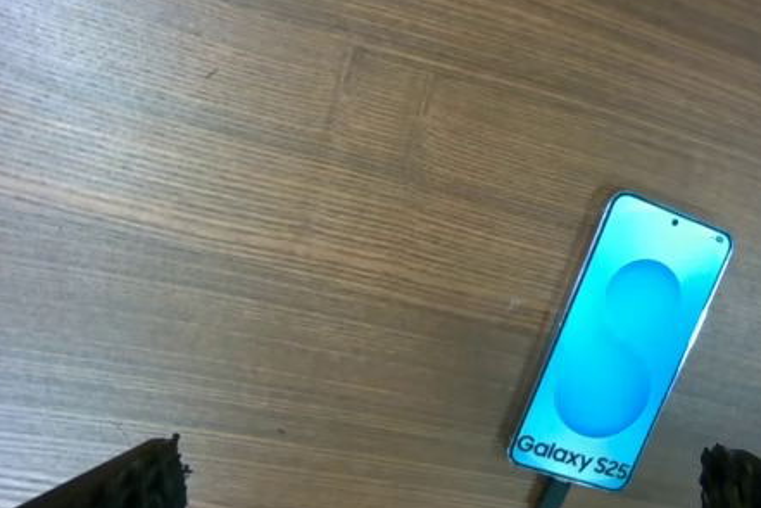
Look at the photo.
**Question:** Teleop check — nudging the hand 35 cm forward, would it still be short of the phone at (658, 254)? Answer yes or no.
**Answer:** No

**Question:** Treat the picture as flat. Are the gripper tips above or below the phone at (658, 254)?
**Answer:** Below

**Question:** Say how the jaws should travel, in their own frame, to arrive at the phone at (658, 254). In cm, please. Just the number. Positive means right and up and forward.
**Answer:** +10.0, -3.8, +17.9

